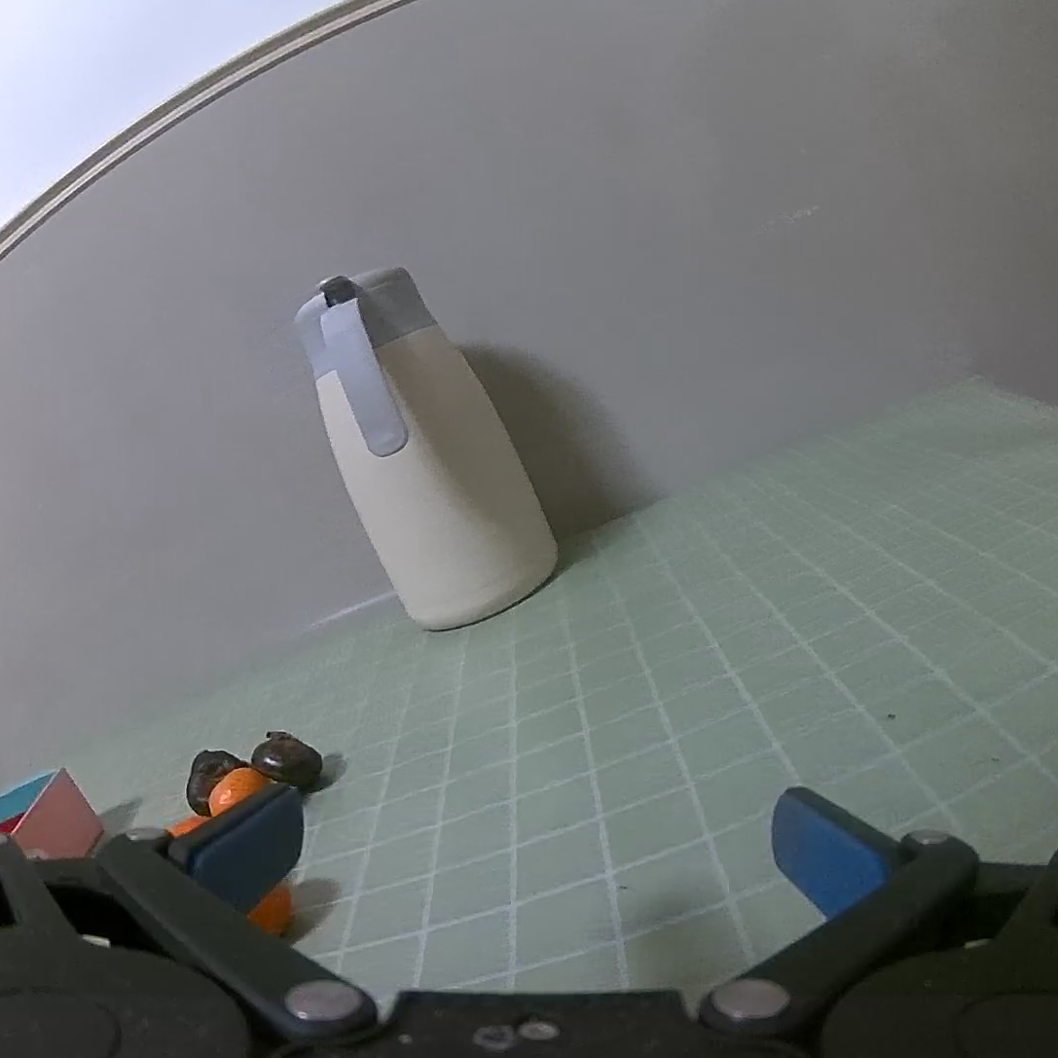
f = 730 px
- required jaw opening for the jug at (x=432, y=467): 12 cm
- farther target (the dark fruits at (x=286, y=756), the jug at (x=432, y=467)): the jug
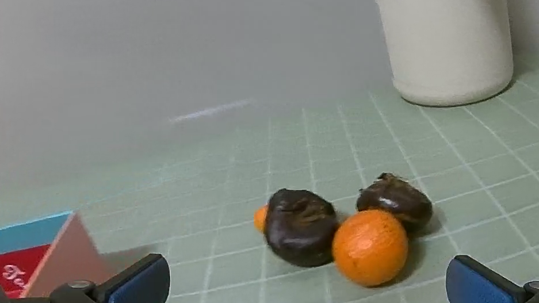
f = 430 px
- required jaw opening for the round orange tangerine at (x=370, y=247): 4 cm
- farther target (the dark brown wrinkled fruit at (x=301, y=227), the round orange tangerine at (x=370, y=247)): the dark brown wrinkled fruit
